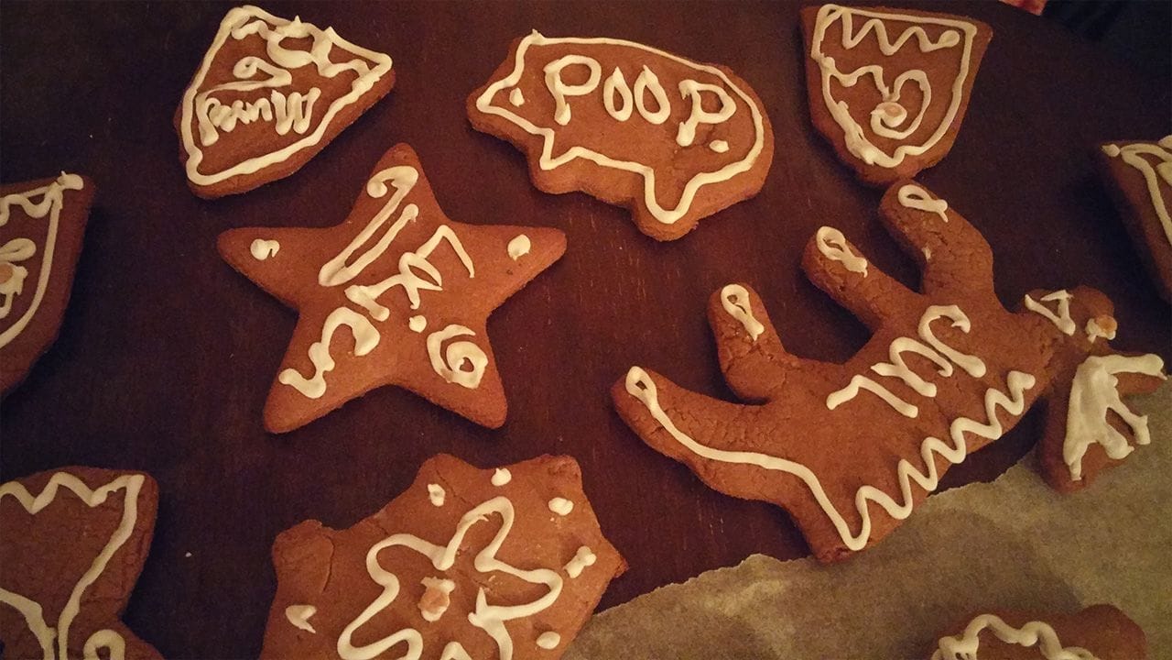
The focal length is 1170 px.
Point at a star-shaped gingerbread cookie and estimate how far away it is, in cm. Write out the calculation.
Position in the image: (390, 297)
Edges: (299, 313), (564, 250)
Size in the image = sqrt((564 - 299)**2 + (313 - 250)**2) = 272 px
Real size ~ 6.5 cm
Distance from the camera = focal length * real size / size in the image = 1170 * 6.5 / 272 = 28.0 cm
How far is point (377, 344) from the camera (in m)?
0.274
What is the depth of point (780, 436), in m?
0.270
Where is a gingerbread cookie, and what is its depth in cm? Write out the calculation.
Position in the image: (879, 392)
Edges: (668, 454), (1104, 299)
Size in the image = sqrt((1104 - 668)**2 + (454 - 299)**2) = 463 px
Real size ~ 10.9 cm
Distance from the camera = focal length * real size / size in the image = 1170 * 10.9 / 463 = 27.5 cm
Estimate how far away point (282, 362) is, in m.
0.272
